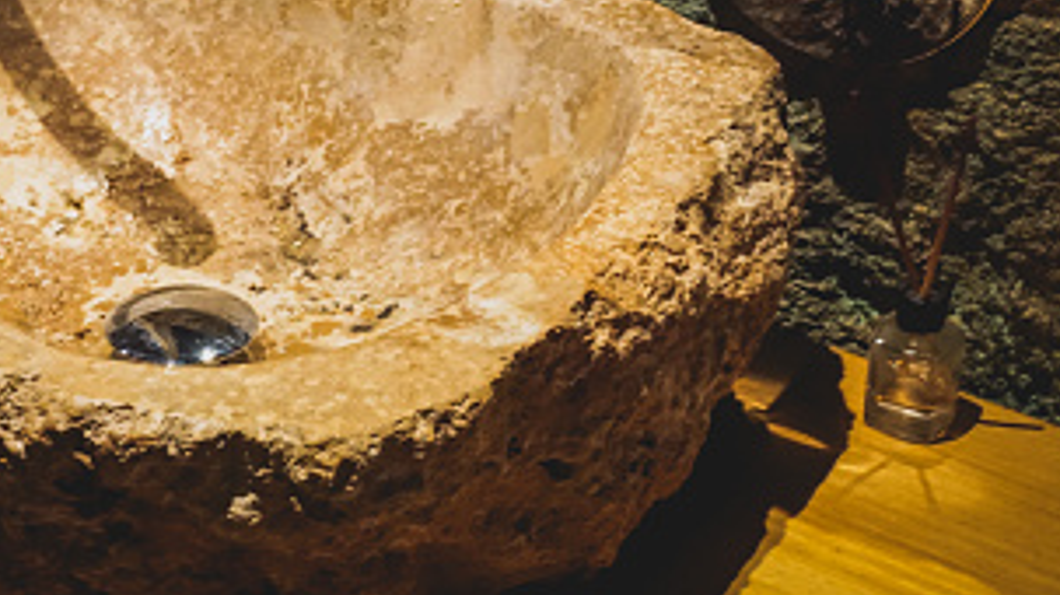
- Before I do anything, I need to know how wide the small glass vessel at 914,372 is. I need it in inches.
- about 1.6 inches
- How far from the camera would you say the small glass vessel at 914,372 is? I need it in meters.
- about 1.180 meters
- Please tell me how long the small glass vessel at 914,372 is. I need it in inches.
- about 2.4 inches
